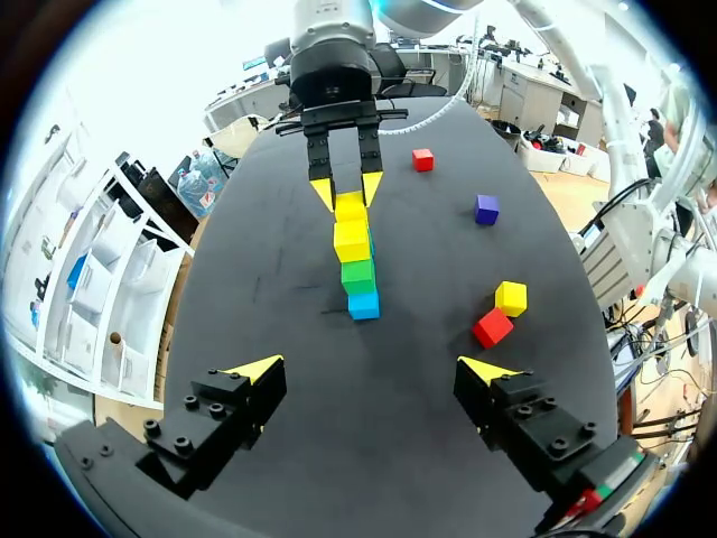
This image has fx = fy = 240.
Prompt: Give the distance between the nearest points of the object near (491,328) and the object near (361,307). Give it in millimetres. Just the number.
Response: 104

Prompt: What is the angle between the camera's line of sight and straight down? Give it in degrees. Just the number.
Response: 33

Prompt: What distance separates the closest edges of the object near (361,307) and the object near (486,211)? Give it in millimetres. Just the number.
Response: 180

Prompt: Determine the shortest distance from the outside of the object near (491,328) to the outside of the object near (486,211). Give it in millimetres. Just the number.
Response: 142

